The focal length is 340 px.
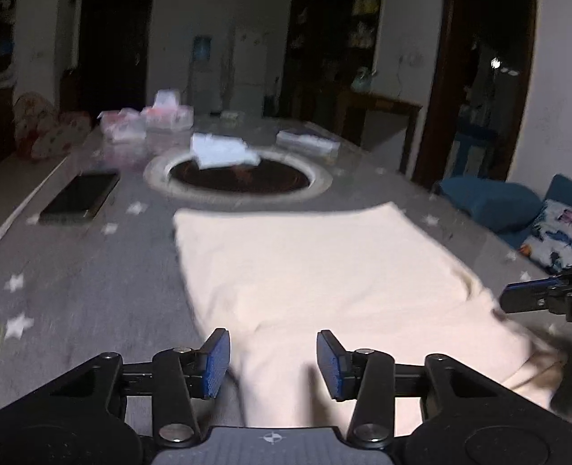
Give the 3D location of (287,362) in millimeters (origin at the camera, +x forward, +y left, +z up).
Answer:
(187, -1, -76)

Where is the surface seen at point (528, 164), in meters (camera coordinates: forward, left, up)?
(1.558, -1.426, 0.426)

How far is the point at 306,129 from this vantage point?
3.257 ft

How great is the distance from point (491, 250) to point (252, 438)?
1.494 feet

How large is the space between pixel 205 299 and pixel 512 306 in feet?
0.770

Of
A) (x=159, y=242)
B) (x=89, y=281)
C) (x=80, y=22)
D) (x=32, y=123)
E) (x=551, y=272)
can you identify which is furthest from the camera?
(x=80, y=22)

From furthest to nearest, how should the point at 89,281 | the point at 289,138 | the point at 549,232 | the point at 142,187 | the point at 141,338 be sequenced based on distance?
the point at 549,232
the point at 289,138
the point at 142,187
the point at 89,281
the point at 141,338

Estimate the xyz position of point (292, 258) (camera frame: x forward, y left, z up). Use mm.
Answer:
(304, -6, -24)

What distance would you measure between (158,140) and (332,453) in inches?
29.47

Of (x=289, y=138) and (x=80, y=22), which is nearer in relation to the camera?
(x=289, y=138)

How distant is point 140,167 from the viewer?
525mm

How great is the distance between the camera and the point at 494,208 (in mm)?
1184

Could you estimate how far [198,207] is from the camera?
0.398 m

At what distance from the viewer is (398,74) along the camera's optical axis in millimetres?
2545

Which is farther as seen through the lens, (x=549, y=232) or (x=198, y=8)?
(x=198, y=8)

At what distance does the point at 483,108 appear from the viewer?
315.9 centimetres

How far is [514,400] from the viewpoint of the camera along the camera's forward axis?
5.9cm

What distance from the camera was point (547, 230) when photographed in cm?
116.5

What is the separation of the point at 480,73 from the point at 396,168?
1747mm

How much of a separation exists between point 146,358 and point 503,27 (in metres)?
3.941

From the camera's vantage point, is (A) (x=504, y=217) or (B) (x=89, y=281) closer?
(B) (x=89, y=281)

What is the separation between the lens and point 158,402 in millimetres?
67

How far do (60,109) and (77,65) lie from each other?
86.0 cm
